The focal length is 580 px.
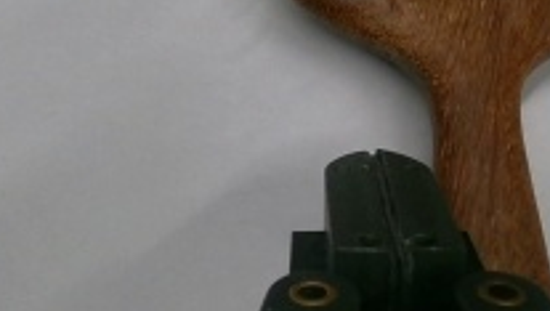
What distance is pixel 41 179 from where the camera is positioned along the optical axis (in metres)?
0.121

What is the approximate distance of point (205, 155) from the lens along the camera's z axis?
0.121m

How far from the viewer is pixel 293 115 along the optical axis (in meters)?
0.124

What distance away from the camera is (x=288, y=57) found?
0.424 ft

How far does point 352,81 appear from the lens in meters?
0.126

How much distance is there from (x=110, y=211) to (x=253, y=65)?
0.043 meters

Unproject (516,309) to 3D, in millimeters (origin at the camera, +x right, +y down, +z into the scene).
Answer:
(27, 17, 63)

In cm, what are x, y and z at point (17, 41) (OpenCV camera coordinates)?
(-5.7, -2.5, 13.3)

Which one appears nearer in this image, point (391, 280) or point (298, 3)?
point (391, 280)

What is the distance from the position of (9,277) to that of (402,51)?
0.292 feet

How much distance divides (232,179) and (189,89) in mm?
23

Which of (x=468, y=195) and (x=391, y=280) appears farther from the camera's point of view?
(x=468, y=195)

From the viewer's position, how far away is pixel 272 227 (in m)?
0.115

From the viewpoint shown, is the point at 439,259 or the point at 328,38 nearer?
the point at 439,259

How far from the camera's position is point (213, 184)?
4.69 inches

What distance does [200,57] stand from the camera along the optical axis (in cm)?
13.0

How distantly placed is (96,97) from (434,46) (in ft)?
0.236
